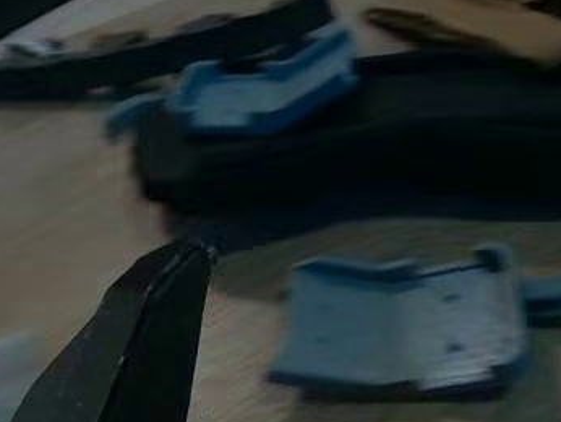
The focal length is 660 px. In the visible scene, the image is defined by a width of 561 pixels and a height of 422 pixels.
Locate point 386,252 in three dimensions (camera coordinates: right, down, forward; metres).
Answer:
(0.044, 0.017, 0.271)

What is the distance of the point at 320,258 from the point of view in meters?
0.252

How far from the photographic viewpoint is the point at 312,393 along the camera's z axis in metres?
0.232

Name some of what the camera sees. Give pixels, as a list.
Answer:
- long black case (407,125)

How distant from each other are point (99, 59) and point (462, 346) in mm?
253

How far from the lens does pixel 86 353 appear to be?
0.078 meters

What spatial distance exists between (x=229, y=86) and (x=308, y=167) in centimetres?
6.7

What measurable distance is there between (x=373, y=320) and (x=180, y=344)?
155mm

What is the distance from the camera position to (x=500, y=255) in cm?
22.9

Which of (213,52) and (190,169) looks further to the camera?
(213,52)

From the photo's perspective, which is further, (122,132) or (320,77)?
(122,132)

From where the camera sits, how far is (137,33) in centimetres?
39.4

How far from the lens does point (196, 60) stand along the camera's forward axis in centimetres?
34.2

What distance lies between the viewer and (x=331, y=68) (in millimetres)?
281

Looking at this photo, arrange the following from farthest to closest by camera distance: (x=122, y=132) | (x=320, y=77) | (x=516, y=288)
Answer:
(x=122, y=132) > (x=320, y=77) > (x=516, y=288)

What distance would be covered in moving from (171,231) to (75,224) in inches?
1.74

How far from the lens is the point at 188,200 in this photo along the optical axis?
0.884 feet

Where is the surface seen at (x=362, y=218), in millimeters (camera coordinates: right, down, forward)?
(36, 3, 287)
